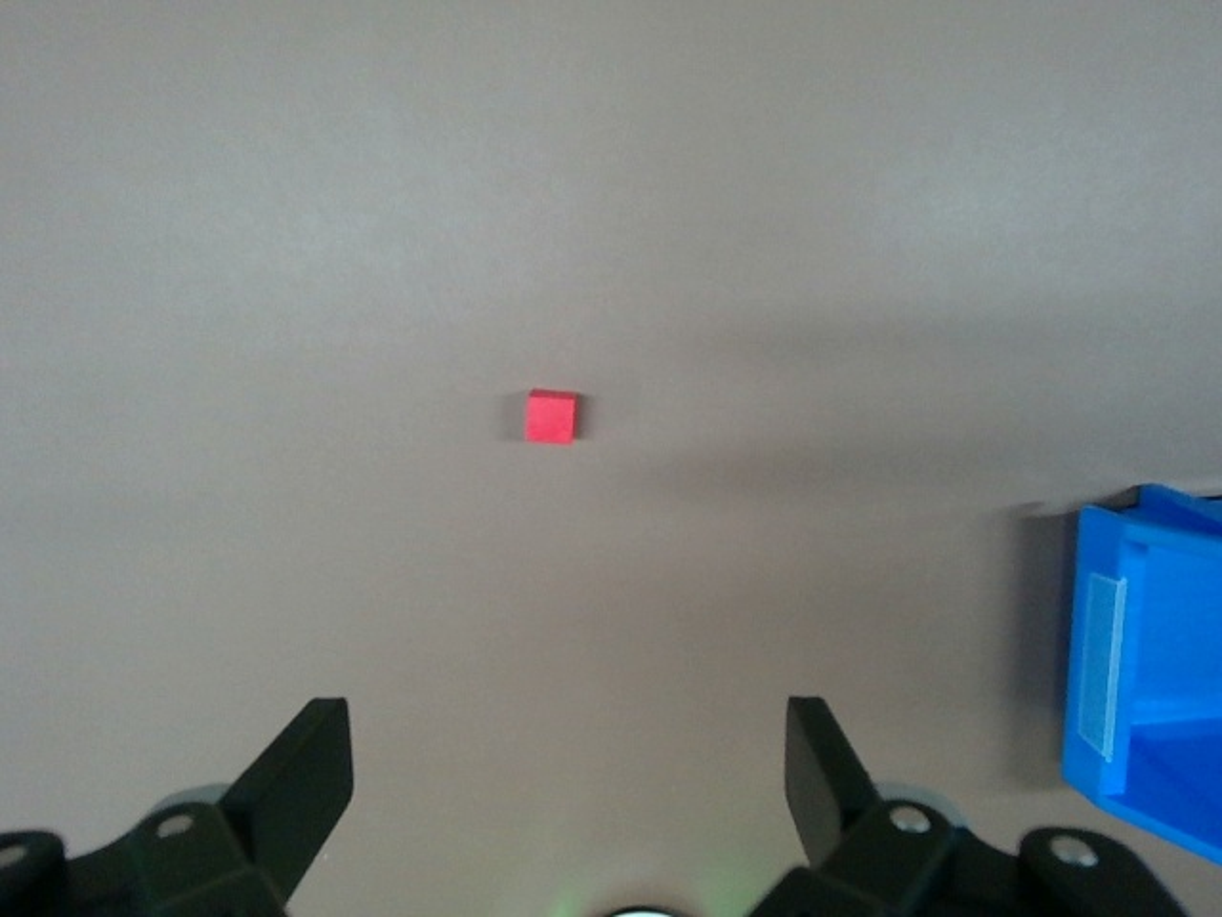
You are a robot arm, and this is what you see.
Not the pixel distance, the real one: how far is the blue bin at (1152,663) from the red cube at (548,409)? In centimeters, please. 55.3 cm
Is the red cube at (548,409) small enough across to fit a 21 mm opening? no
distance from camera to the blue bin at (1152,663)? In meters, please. 0.624 m
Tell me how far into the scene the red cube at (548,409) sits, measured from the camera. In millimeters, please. 547 mm
